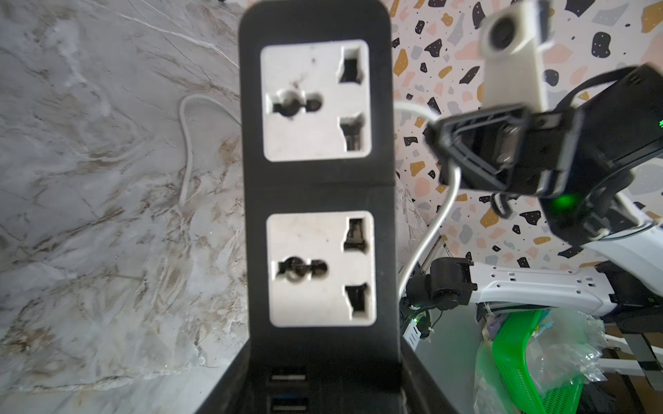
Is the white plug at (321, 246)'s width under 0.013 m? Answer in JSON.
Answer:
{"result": false}
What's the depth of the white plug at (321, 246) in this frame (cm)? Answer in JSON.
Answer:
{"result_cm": 6.5}
